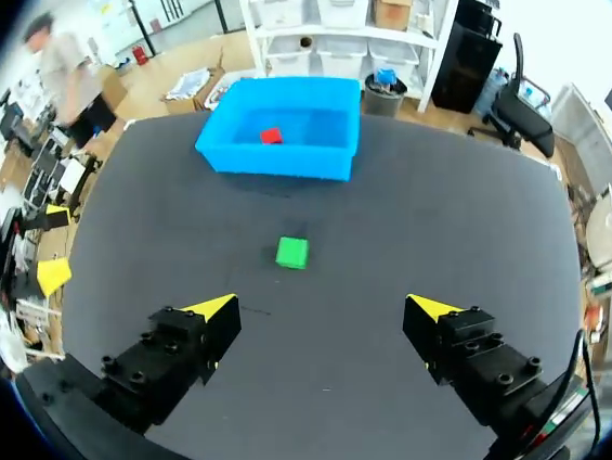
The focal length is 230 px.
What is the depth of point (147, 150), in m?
0.365
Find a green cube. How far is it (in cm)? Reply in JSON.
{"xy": [291, 252], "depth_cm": 25.5}
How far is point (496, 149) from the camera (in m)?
0.357
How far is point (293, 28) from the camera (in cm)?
93.3
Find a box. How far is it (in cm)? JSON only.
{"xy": [274, 163], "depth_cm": 29.9}
